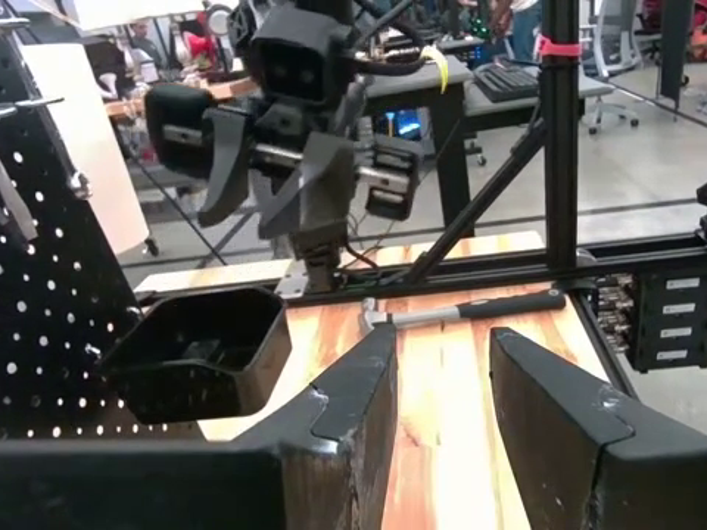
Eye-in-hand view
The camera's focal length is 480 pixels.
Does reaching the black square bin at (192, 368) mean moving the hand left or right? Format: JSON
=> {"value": "left"}
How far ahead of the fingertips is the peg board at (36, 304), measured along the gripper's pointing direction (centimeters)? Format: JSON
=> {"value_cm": 17.1}
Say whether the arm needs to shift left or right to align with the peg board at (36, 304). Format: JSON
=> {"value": "left"}
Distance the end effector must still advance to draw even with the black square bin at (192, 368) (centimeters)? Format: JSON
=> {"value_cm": 17.4}
